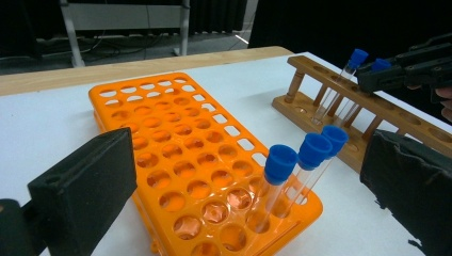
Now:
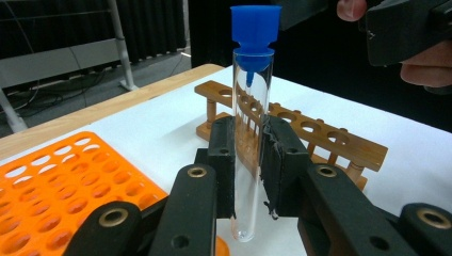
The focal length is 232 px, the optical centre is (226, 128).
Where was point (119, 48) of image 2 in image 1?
[183, 17]
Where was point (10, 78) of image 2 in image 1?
[83, 22]
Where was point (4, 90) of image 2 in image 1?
[76, 32]
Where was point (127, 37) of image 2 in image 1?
[191, 8]
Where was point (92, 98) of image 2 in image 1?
[145, 58]
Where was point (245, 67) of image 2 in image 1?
moved
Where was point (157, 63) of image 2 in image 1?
[211, 39]
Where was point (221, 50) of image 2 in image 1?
[280, 40]
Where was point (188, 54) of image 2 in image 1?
[242, 38]
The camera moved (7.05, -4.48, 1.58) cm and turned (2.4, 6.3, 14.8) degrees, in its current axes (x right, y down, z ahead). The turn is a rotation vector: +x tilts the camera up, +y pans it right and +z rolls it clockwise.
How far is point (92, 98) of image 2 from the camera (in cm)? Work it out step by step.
In image 1: (145, 58)
Lens distortion: small
Without the rotation = (145, 58) rotated by (-2.4, -6.3, -14.8) degrees = (101, 92)
Disparity in x = 101 - 92 = 9 px, too small to triangulate
Depth: about 173.5 cm
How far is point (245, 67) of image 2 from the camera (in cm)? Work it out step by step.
In image 1: it moved, so can't triangulate
Depth: about 7.2 cm
